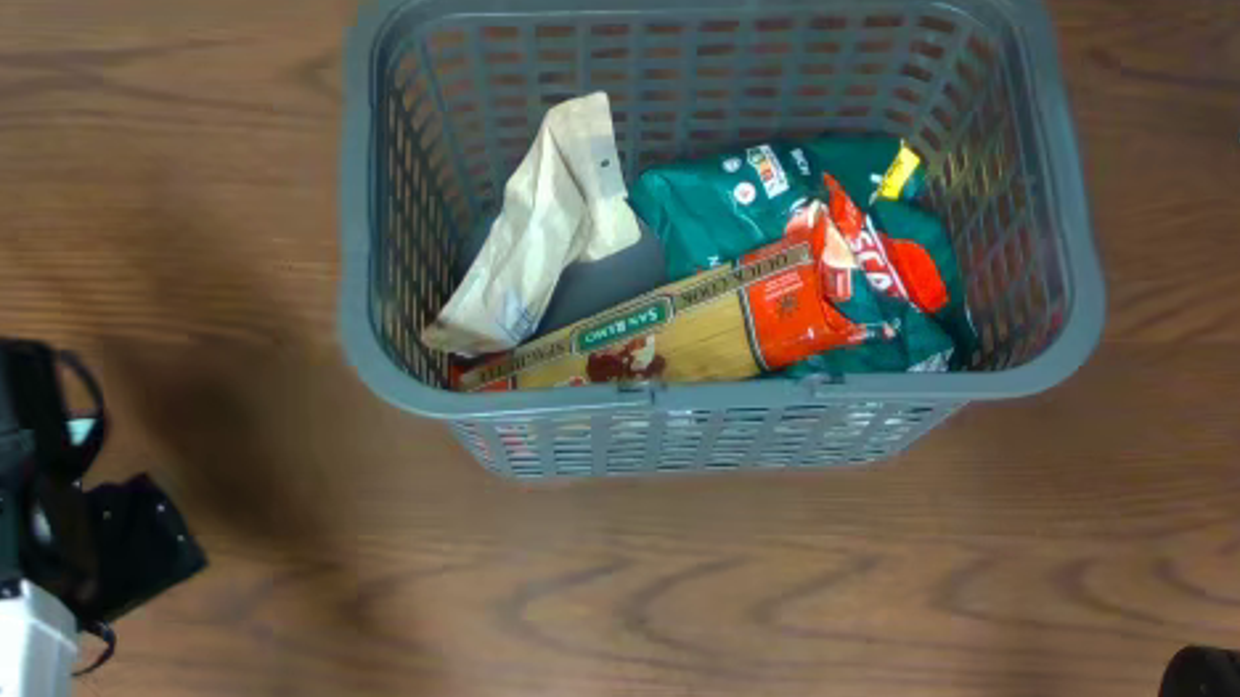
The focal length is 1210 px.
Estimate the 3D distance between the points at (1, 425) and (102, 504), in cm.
13.1
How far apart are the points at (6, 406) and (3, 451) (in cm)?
2.0
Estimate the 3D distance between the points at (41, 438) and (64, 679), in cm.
13.0
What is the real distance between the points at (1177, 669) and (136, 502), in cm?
54.5
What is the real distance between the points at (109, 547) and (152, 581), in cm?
2.9
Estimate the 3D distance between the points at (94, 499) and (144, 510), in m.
0.036
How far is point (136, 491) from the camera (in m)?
0.693
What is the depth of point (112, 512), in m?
0.661
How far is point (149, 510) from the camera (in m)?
0.686
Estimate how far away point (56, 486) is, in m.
0.508
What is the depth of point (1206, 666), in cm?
48.5
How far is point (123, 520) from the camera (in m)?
0.662
